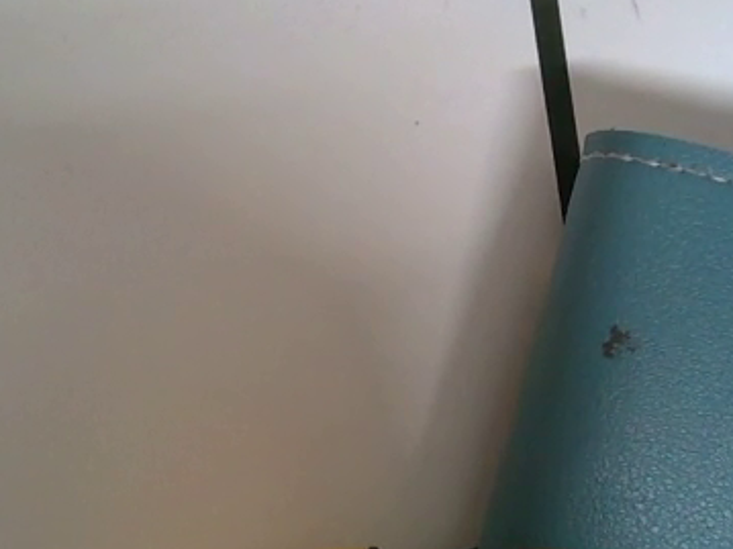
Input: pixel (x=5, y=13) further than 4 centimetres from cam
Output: yes
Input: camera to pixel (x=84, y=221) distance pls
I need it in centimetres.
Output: 9.4 centimetres
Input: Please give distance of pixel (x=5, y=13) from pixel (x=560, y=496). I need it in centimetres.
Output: 8.2 centimetres
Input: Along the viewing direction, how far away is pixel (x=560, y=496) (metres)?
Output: 0.092 metres
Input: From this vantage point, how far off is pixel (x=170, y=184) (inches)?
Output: 3.8 inches
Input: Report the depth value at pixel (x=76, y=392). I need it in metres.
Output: 0.095 metres
